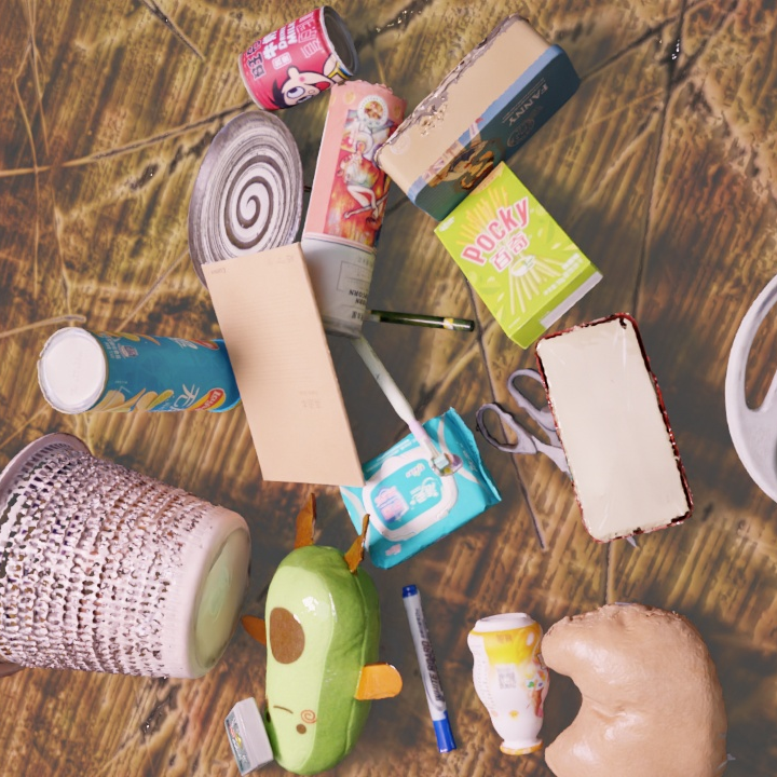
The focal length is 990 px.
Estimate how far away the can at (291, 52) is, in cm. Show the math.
Edge pixels: (245, 88), (350, 34)
Actual size ≈ 10.8 cm
Size in pixels = √((350 - 245)² + (88 - 34)²) = 118 px
Distance from the camera = focal length × actual size / size in pixels = 990 × 10.8 / 118 = 90.6 cm
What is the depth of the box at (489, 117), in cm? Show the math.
Edge pixels: (407, 196), (557, 45)
Actual size ≈ 17.7 cm
Size in pixels = √((557 - 407)² + (196 - 45)²) = 213 px
Distance from the camera = focal length × actual size / size in pixels = 990 × 17.7 / 213 = 82.3 cm
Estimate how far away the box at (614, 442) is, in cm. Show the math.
Edge pixels: (584, 323), (645, 533)
Actual size ≈ 17.2 cm
Size in pixels = √((645 - 584)² + (533 - 323)²) = 219 px
Distance from the camera = focal length × actual size / size in pixels = 990 × 17.2 / 219 = 77.8 cm
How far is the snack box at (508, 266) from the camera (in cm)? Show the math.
Edge pixels: (463, 200), (563, 315)
Actual size ≈ 12.5 cm
Size in pixels = √((563 - 463)² + (315 - 200)²) = 152 px
Distance from the camera = focal length × actual size / size in pixels = 990 × 12.5 / 152 = 81.4 cm
